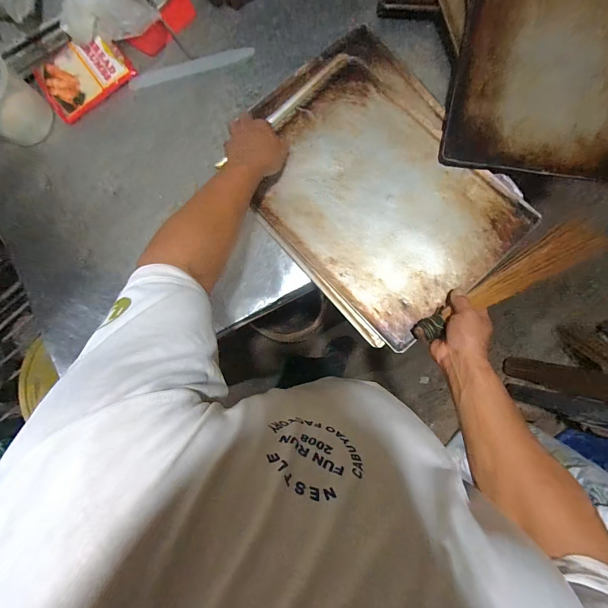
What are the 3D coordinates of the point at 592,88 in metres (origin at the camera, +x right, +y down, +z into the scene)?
(0.480, -0.359, 0.501)

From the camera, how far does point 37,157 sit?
0.61m

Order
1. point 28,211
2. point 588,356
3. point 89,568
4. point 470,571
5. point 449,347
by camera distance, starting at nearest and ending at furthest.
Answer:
point 89,568, point 470,571, point 449,347, point 28,211, point 588,356

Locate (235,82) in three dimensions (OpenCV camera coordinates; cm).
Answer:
(-13.7, -44.6, 60.4)

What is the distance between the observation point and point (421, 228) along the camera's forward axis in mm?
522

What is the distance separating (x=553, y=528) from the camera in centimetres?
30.5

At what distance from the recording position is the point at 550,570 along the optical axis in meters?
0.21

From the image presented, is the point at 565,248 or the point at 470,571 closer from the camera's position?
the point at 470,571

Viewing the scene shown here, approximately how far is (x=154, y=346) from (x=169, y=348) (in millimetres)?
10

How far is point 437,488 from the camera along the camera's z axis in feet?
0.90

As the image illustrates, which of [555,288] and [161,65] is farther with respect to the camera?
[555,288]

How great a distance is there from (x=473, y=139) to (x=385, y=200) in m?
0.17

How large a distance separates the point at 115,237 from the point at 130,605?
616mm

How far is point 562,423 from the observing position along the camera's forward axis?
4.078 feet

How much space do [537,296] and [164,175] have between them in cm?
147.1

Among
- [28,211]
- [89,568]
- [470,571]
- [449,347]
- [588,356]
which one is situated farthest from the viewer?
[588,356]

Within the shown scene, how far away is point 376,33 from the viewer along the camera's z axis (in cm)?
57.5

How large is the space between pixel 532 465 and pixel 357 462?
25.6 cm

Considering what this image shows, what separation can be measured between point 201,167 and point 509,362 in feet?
4.69

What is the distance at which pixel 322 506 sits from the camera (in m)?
0.17

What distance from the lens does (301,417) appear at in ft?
0.80

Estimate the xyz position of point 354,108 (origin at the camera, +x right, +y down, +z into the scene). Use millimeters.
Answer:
(92, -360, 552)

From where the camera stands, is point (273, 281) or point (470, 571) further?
point (273, 281)
